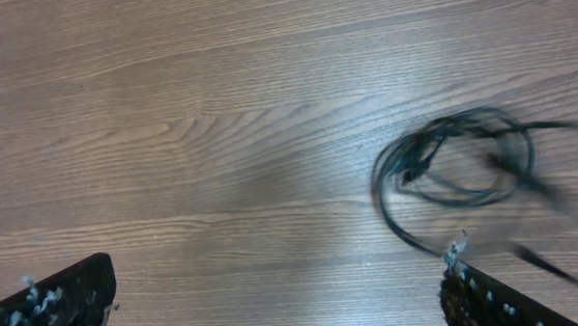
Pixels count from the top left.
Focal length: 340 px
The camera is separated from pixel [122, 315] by 44 centimetres.
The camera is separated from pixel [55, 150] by 46 centimetres.
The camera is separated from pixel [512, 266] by 40 centimetres.
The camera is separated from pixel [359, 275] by 41 centimetres.
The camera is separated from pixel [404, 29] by 41 centimetres.
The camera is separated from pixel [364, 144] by 41 centimetres.
